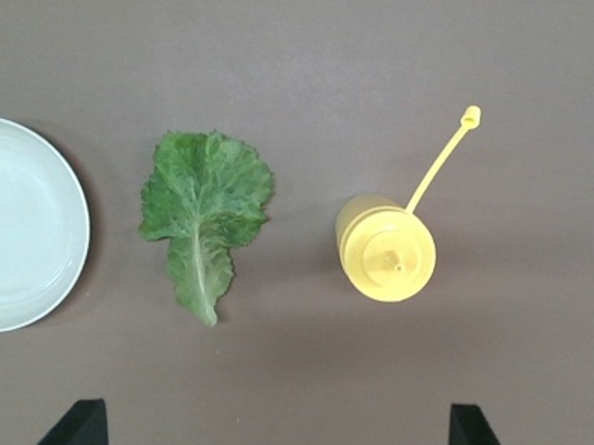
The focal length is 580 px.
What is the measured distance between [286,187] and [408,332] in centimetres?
18.2

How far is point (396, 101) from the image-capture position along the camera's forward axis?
0.533 m

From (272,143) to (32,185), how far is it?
226mm

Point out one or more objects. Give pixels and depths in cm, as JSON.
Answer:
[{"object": "yellow squeeze bottle", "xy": [387, 251], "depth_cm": 37.8}, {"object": "green lettuce leaf", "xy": [206, 206], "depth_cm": 53.3}]

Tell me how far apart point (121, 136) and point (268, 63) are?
0.152 metres

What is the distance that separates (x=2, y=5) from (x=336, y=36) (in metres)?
0.307

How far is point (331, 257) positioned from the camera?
0.553 meters

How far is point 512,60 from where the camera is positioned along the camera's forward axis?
524 millimetres

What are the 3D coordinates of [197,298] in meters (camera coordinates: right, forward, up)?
(-0.094, 0.560, -0.072)

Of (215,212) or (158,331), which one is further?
(158,331)

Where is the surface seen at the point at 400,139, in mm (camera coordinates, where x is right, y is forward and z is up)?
(97, 537, 78)

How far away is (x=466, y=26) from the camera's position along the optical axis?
0.522 metres

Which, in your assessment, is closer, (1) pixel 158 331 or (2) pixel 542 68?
(2) pixel 542 68

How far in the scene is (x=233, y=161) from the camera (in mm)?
537

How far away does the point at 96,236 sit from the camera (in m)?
0.558

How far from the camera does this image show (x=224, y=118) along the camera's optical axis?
54.1 cm

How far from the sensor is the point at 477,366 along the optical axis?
0.559 meters
